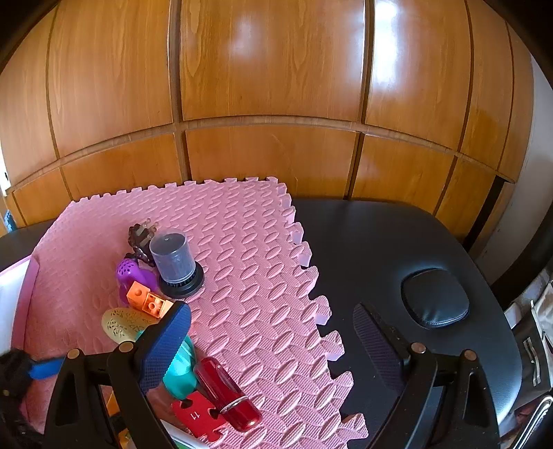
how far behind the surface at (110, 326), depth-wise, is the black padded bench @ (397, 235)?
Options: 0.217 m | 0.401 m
0.217 m
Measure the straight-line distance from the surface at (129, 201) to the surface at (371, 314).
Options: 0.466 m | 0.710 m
0.466 m
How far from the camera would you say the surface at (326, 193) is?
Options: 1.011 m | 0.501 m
0.501 m
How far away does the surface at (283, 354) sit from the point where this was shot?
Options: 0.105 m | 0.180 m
0.180 m
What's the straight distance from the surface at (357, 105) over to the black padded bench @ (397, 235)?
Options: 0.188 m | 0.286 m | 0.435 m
0.286 m
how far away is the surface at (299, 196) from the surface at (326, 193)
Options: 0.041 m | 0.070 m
0.070 m
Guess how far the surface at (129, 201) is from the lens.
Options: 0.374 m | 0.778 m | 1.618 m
0.374 m
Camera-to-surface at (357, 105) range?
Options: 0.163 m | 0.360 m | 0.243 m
0.360 m
